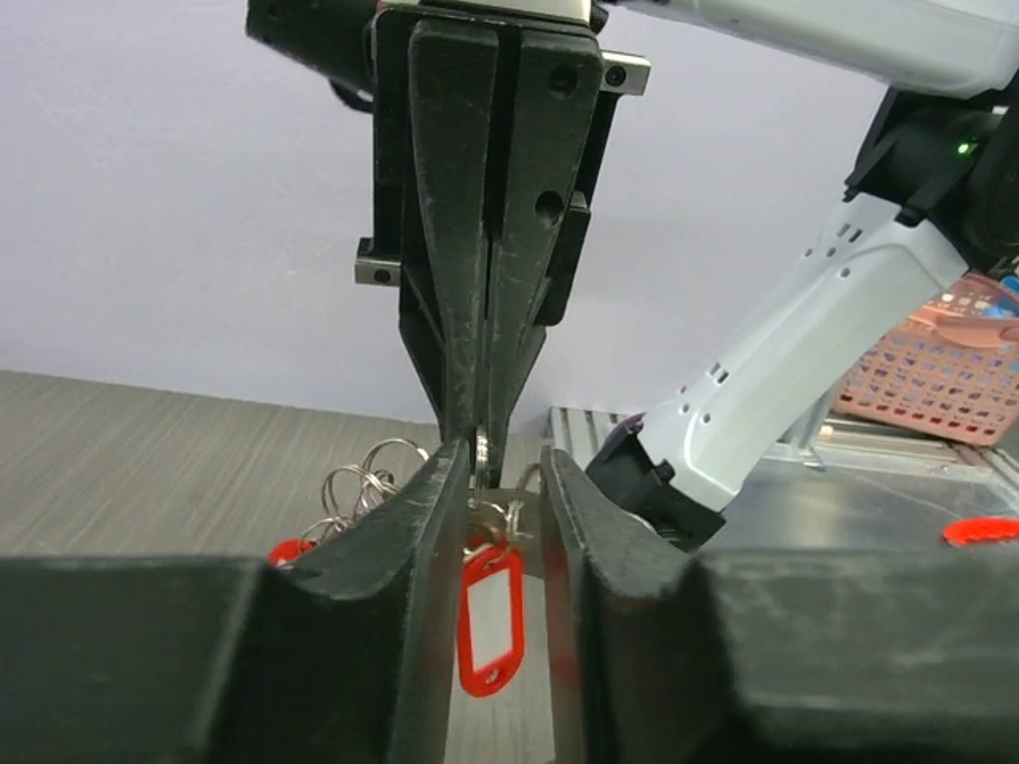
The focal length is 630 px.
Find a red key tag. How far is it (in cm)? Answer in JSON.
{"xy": [489, 661], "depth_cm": 14.1}
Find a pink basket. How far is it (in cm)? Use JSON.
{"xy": [940, 374], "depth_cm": 75.3}
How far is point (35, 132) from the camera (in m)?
0.597
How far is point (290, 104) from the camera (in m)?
0.586
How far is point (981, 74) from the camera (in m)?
0.279
